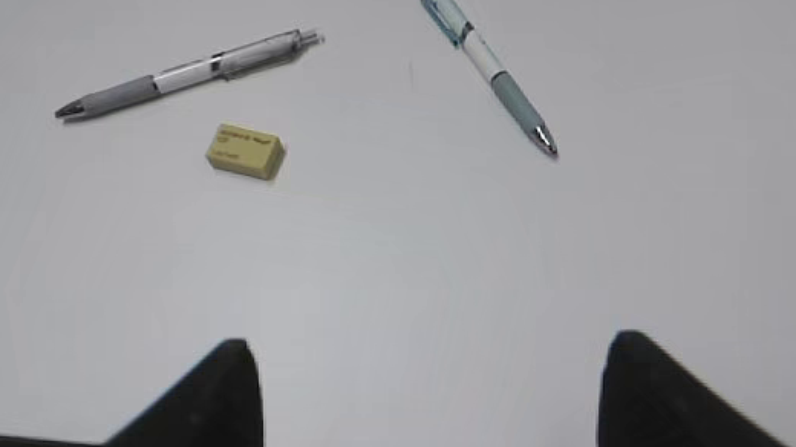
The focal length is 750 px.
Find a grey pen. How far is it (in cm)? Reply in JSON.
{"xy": [192, 71], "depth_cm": 40.8}
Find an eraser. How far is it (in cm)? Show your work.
Position in the image: (247, 150)
Endpoints: (210, 144), (282, 160)
Span in the image = sqrt((282 - 210)^2 + (160 - 144)^2) = 74 px
True span ≈ 3.7 cm
Distance = focal length * true span / span in the image = 750 * 3.7 / 74 = 37.5 cm
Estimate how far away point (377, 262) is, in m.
0.366
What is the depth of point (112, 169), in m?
0.393
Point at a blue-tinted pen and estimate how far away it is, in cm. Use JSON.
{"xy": [487, 58], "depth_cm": 40.8}
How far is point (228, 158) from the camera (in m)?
0.382
